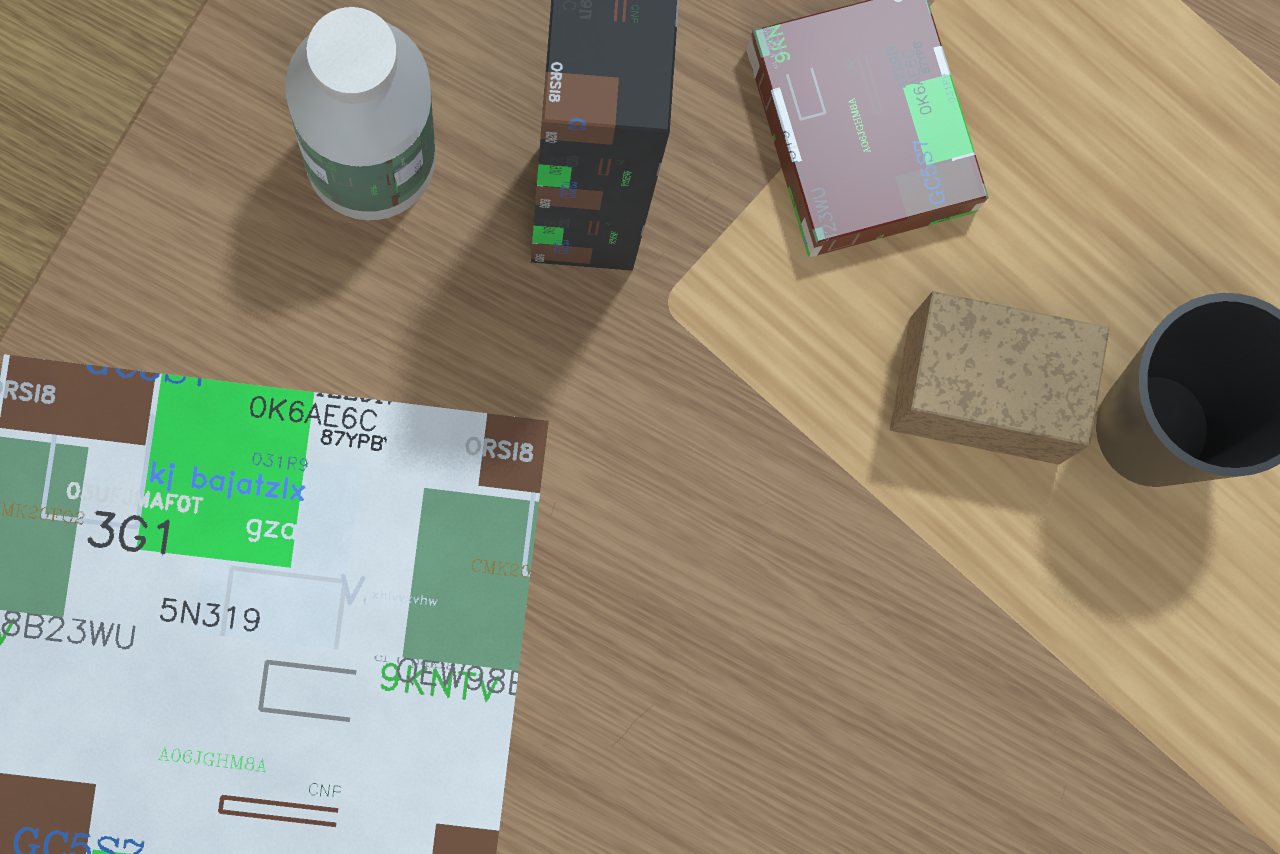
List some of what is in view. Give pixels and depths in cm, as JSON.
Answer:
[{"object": "box", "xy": [999, 378], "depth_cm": 95.9}, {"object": "bottle", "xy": [362, 114], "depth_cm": 89.3}]

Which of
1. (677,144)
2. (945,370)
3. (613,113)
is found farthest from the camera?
(677,144)

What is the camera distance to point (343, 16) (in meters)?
0.87

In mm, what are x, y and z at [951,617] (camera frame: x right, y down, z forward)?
(120, 73, 1000)

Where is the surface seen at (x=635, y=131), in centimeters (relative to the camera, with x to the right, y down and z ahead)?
(-0.1, -9.2, 80.9)

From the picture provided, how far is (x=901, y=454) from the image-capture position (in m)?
1.01

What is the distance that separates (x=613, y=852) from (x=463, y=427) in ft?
0.56

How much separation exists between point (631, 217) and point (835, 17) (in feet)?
0.46

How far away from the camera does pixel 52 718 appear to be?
3.195ft

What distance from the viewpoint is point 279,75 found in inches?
40.00

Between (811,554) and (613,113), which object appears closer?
(613,113)

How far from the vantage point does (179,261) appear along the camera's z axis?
1003mm

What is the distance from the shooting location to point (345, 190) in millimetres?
965

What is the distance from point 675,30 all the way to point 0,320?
36.94 inches

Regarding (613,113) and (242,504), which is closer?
(613,113)

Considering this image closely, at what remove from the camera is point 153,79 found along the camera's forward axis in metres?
1.68

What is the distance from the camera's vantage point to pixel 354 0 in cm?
102.2

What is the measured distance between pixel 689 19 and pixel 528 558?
224mm
